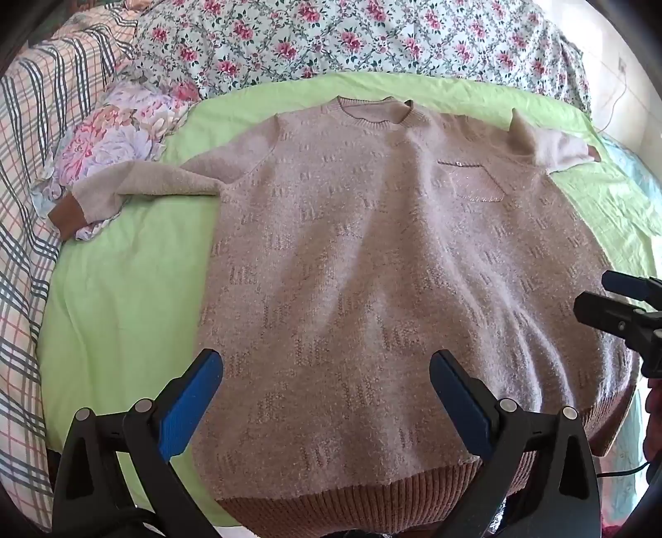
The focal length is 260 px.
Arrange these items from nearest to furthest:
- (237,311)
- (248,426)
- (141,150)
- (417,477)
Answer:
(417,477) < (248,426) < (237,311) < (141,150)

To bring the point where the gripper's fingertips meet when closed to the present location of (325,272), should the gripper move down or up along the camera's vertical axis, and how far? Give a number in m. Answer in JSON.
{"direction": "up", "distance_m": 0.040}

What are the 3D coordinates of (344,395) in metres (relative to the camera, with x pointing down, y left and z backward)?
(0.081, -0.013, -0.166)

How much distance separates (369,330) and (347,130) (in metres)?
0.333

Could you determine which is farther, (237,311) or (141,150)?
(141,150)

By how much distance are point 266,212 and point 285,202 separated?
25mm

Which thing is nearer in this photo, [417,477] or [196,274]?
[417,477]

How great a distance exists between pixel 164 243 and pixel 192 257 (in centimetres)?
6.4

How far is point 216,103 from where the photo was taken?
1.468 ft

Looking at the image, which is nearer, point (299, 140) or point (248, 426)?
point (248, 426)

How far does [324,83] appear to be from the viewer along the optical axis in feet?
1.433

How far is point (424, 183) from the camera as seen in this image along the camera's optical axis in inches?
10.60

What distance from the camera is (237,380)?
0.603ft

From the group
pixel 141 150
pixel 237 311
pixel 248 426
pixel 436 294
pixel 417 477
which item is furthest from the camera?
pixel 141 150

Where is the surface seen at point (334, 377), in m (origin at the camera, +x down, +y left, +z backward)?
(0.071, -0.005, -0.174)

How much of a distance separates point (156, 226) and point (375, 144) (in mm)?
344

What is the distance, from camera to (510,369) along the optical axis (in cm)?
14.9

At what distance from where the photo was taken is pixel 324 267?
0.227 metres

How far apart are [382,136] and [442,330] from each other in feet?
1.041

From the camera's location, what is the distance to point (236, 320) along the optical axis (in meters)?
0.214

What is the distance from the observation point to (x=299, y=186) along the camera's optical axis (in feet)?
0.986

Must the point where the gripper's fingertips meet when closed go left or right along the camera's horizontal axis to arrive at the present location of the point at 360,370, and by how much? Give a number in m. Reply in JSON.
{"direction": "right", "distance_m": 0.025}

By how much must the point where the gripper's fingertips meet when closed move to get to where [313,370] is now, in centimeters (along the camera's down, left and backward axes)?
(3.2, 1.0, -5.0)

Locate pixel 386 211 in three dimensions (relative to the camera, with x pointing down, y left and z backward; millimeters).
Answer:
(-71, -63, -261)

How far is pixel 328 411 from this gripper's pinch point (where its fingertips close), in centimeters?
6.5

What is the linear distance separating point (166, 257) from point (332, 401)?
9.93 inches

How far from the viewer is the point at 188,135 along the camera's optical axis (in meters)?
0.418
